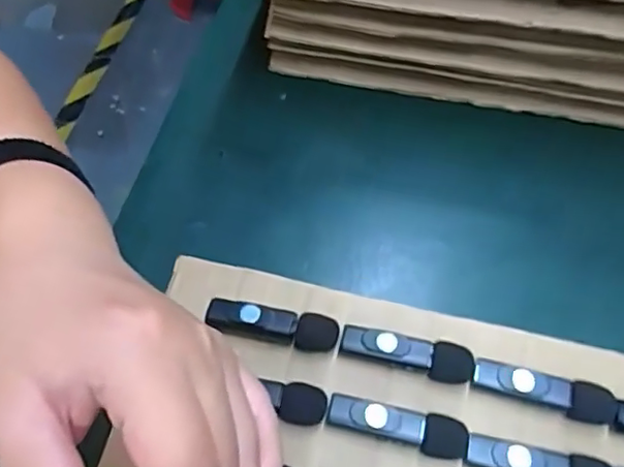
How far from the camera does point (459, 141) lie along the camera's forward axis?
38.1 cm

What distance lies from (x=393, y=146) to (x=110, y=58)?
1168 mm

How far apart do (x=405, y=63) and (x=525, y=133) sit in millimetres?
87

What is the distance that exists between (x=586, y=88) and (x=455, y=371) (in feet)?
0.619

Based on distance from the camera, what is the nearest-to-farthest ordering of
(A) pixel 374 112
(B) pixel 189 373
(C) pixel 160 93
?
1. (B) pixel 189 373
2. (A) pixel 374 112
3. (C) pixel 160 93

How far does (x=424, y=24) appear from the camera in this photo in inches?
13.64

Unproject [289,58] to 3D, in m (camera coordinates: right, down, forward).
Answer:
(-0.014, -0.113, 0.393)

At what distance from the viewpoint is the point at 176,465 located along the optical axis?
0.163 meters

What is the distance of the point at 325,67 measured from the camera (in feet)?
1.299

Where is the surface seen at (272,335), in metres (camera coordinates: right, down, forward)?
(-0.020, 0.051, 0.305)

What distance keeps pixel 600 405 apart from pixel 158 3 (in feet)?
4.560

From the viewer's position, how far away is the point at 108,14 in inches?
53.44

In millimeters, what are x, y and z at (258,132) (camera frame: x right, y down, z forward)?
(-33, -63, 381)

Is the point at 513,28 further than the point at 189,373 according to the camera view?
Yes

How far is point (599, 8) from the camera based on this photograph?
1.029 feet

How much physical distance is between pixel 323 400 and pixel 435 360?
0.059 metres

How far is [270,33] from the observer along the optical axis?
37.7 centimetres

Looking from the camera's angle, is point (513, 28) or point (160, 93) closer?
point (513, 28)

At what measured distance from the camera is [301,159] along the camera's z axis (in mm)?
371

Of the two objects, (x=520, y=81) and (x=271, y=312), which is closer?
(x=271, y=312)

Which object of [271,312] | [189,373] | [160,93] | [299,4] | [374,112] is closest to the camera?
[189,373]

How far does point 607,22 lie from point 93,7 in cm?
128.5

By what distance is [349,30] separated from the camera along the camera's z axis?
1.181ft
